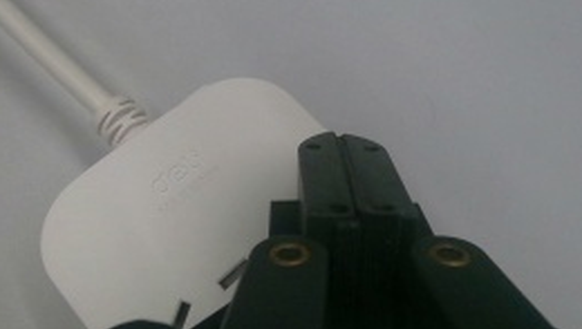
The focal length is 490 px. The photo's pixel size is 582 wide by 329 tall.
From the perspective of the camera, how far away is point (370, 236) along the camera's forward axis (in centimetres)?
7.4

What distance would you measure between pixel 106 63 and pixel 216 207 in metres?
0.076

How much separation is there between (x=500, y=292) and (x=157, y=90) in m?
0.120

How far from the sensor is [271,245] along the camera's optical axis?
0.238 ft

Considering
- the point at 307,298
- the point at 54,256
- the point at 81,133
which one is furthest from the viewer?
the point at 81,133

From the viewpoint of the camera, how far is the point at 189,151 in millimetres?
112

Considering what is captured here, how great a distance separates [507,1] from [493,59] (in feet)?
0.096

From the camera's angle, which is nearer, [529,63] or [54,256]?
[54,256]

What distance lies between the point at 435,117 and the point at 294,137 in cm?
6.7

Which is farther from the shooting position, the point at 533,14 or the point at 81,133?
the point at 533,14

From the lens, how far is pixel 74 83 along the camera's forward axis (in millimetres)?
129

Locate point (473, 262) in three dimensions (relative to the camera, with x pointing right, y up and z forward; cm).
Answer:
(2.6, -1.4, 6.9)

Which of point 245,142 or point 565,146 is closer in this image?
point 245,142

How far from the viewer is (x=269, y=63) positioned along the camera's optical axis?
16.1cm

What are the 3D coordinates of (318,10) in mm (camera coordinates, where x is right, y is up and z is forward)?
(10, 55, 172)

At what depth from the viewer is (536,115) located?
0.545ft

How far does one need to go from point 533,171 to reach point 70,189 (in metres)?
0.137

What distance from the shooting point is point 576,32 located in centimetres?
18.3

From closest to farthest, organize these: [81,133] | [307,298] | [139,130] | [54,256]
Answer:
[307,298] < [54,256] < [139,130] < [81,133]

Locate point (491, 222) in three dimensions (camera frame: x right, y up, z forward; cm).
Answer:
(6.1, -1.8, 15.0)

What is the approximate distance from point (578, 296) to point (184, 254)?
11.6cm

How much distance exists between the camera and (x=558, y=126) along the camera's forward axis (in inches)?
6.51

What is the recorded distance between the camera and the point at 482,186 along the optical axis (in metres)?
0.154
